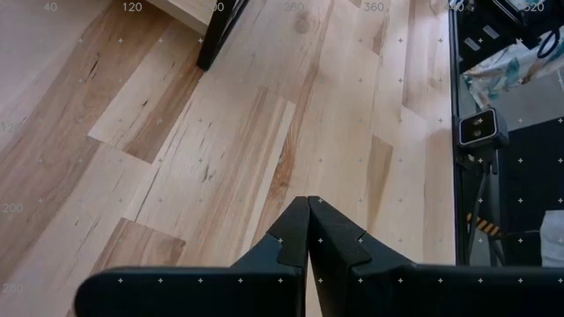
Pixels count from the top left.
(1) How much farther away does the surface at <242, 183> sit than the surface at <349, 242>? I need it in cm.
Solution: 15.2
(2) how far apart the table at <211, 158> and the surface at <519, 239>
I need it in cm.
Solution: 206.4
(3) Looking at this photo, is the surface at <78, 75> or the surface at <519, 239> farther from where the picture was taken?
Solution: surface at <519, 239>
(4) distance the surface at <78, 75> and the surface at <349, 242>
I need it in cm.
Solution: 21.3
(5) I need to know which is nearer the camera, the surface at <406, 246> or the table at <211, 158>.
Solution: table at <211, 158>
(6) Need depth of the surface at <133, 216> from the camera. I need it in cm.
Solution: 17.9
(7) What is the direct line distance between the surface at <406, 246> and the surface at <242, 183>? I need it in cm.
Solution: 17.4
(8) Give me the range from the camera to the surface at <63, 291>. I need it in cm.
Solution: 15.2
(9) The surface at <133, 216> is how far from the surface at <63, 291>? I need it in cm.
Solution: 5.1
